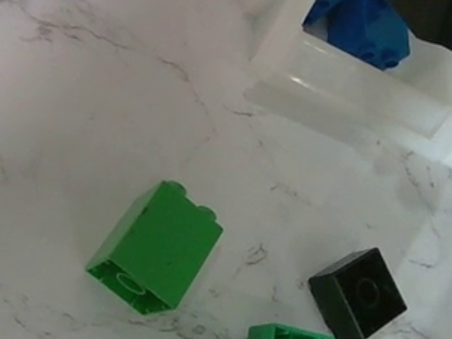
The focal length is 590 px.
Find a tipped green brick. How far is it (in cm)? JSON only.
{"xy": [154, 247], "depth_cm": 21.7}
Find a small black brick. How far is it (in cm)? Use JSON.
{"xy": [356, 293], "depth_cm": 26.3}
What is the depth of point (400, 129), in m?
0.29
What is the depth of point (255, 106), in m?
0.30
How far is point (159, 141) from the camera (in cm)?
26.9
